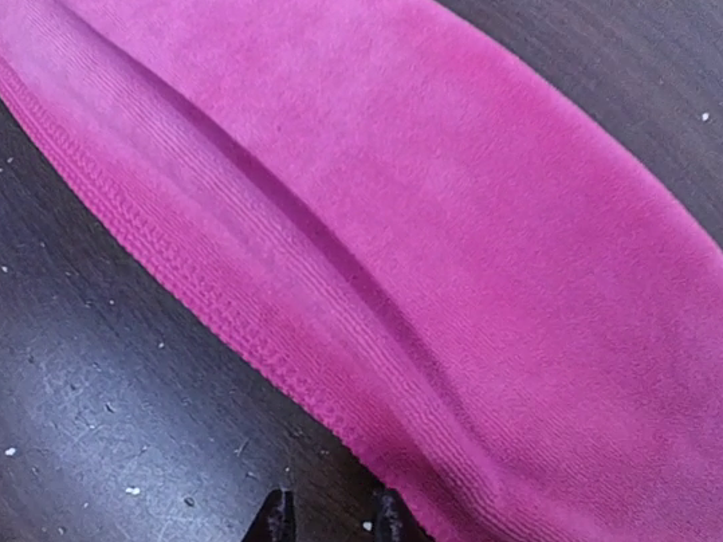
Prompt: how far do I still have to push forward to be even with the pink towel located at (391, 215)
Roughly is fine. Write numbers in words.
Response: seven centimetres

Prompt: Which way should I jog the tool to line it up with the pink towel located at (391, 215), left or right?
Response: right

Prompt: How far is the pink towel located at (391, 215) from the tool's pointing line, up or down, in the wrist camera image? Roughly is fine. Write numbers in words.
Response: five centimetres up

